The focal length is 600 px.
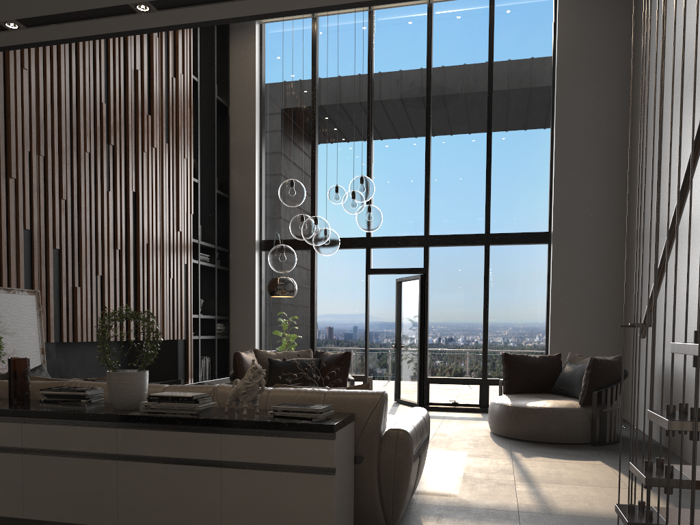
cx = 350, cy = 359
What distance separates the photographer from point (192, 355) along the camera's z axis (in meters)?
7.78

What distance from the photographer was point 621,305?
25.9ft

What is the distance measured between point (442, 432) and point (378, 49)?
5773 mm

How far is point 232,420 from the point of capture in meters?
2.88

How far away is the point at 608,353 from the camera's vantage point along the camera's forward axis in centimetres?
796

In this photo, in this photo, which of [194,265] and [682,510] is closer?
[682,510]

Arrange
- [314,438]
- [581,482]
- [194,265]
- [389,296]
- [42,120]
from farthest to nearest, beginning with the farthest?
[389,296], [194,265], [42,120], [581,482], [314,438]

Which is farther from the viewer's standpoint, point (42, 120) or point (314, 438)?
point (42, 120)

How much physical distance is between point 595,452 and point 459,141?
16.4ft

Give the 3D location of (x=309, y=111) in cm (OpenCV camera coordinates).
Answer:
(-62, -376, 906)

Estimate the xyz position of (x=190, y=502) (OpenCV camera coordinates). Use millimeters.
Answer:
(-790, 707, 2962)

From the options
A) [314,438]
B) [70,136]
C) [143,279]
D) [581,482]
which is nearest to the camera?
[314,438]

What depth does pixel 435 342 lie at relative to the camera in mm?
8767

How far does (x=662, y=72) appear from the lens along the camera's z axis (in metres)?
2.15

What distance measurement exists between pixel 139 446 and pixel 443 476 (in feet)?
7.99

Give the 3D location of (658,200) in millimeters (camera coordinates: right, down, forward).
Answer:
(1120, -578, 2171)

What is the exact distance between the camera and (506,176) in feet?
27.6

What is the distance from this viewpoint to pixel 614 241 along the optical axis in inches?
310

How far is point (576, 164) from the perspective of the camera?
794 centimetres

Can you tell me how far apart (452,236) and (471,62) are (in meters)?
2.46

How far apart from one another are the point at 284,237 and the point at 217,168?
144 cm

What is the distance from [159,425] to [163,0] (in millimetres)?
2006

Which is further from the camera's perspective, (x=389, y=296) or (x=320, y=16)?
(x=389, y=296)
